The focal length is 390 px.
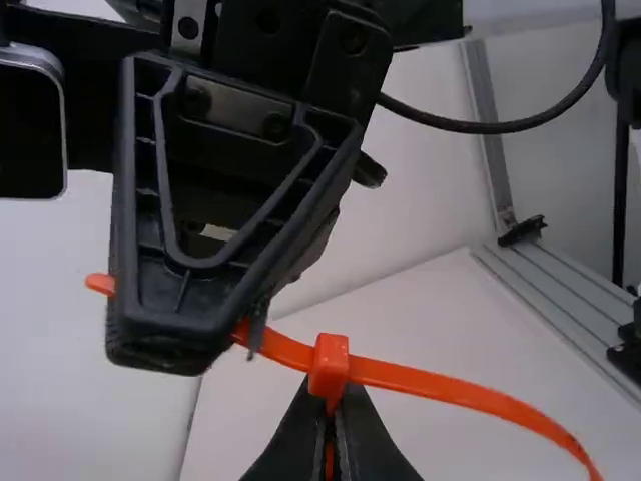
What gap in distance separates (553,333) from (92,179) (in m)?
0.90

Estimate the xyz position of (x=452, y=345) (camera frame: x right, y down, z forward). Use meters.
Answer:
(0.218, 0.179, 0.691)

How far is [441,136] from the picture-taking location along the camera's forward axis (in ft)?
2.81

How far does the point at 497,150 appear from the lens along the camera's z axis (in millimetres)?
854

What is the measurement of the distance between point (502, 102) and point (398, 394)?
2.075ft

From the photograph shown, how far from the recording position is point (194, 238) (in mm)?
135

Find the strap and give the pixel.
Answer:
(470, 392)

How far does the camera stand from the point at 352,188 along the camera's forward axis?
877mm

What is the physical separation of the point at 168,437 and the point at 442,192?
752 mm

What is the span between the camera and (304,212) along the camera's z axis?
0.09m

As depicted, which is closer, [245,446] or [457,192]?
[245,446]

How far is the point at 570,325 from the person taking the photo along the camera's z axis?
0.61 m

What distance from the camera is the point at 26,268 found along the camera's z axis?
53.9 centimetres

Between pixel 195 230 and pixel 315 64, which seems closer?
pixel 315 64

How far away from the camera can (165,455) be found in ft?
2.18

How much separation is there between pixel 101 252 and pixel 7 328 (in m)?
0.26

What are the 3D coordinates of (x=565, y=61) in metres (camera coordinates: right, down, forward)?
(0.494, -0.382, 0.809)

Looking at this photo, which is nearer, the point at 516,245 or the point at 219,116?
the point at 219,116
